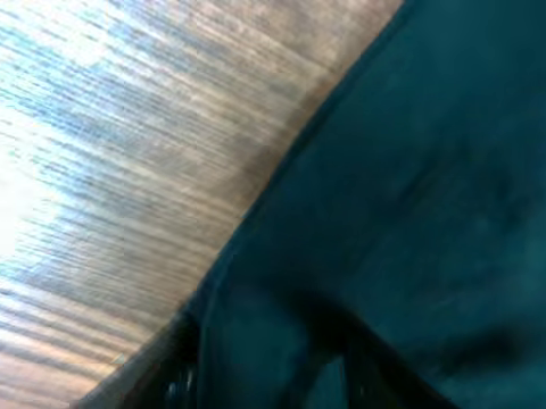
Kindly provide the distance between the dark fabric at pixel <452, 170> and point <540, 86>. Roughly is fine. Tell me briefly. distance from the dark fabric at pixel <452, 170> to point <540, 86> is roughly 26 millimetres
How far is point <24, 188> from where the picture was taken? Roughly is fine. Tell me briefly. From the viewpoint of this photo, point <24, 188> is 76 millimetres away.
From point <514, 233>, how far is point <336, 243>? Roughly is fine. Tell me briefly. Going straight from point <514, 233> to point <336, 243> covers 49 millimetres.
How far does the camera sit from the dark fabric at pixel <452, 170>? Roughly is fine. Tell me briefly. The z-distance from the camera to the dark fabric at pixel <452, 170> is 87 millimetres.
From this vantage point, how far off is point <115, 141>? Roughly is fine. Tell me briefly. Point <115, 141> appears at a camera distance of 75 millimetres.
